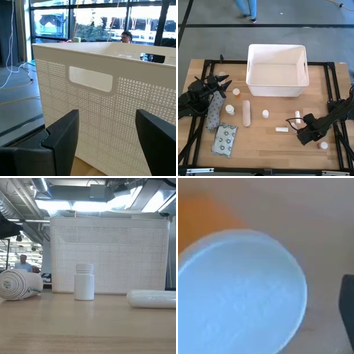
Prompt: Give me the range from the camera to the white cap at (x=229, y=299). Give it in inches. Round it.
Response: approximately 4 inches

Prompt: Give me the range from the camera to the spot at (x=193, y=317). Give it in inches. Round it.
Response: approximately 4 inches

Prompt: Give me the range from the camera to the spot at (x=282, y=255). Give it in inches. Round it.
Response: approximately 4 inches

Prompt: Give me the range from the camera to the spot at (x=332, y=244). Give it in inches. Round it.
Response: approximately 7 inches

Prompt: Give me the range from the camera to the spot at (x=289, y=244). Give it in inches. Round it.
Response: approximately 7 inches

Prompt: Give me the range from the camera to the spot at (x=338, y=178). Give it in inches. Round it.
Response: approximately 7 inches

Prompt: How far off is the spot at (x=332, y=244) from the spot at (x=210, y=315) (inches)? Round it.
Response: approximately 4 inches

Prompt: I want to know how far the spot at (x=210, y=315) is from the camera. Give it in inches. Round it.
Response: approximately 4 inches

